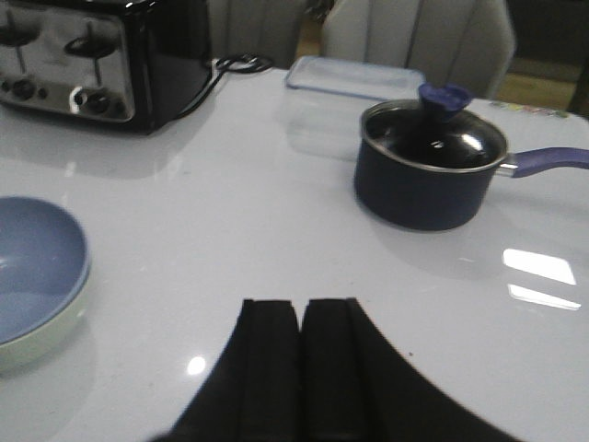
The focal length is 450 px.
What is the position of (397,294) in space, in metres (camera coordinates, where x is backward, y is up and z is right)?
(-0.453, -0.084, 0.105)

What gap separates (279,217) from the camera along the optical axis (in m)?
0.535

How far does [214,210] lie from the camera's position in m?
0.537

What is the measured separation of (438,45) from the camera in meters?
1.282

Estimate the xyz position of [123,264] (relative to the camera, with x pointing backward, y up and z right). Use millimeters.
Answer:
(-457, -55, -168)

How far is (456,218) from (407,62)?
946mm

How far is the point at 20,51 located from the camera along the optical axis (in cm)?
60.0

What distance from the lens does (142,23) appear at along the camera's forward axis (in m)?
0.571

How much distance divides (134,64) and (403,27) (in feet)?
3.090

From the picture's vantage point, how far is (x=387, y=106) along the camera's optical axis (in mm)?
575

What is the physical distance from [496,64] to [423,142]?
0.840 metres

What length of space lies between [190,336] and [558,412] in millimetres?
307

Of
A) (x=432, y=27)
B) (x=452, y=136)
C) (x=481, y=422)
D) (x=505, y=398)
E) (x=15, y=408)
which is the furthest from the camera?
(x=432, y=27)

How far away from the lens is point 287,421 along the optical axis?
2.94 inches

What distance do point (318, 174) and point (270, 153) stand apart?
0.274 feet

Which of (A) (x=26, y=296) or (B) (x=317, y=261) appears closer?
(A) (x=26, y=296)

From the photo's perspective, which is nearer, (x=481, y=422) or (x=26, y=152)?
(x=481, y=422)

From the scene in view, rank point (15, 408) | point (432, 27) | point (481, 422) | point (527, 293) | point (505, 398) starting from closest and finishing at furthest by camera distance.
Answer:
point (481, 422), point (15, 408), point (505, 398), point (527, 293), point (432, 27)

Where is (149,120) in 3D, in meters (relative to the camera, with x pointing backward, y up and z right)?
(-0.641, 0.127, -0.200)

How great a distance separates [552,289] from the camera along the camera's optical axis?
1.562ft

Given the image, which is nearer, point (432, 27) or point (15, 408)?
point (15, 408)

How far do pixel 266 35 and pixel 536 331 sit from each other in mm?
1307

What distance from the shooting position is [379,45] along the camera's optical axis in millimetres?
1320
